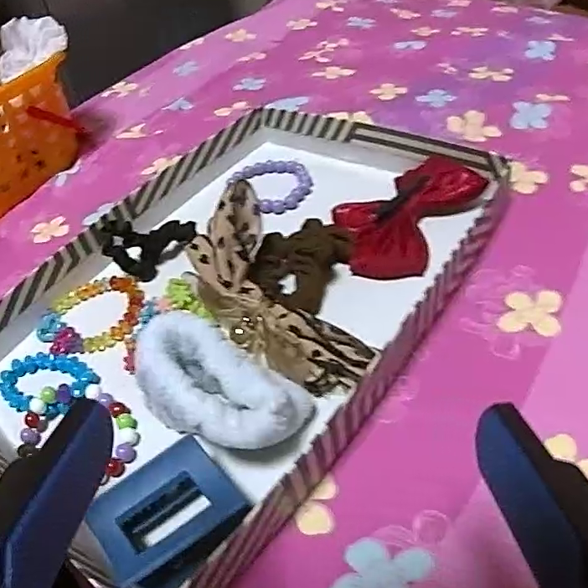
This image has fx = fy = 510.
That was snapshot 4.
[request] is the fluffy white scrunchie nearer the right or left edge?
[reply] left
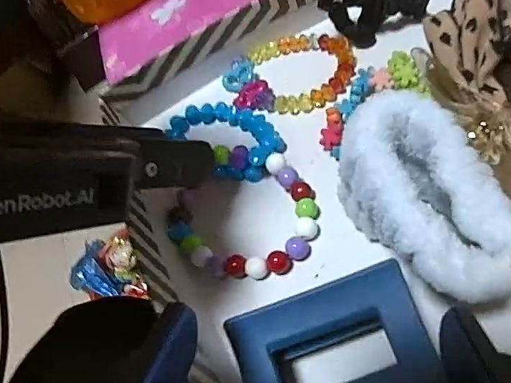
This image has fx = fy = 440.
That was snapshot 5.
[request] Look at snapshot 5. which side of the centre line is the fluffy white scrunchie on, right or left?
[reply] right
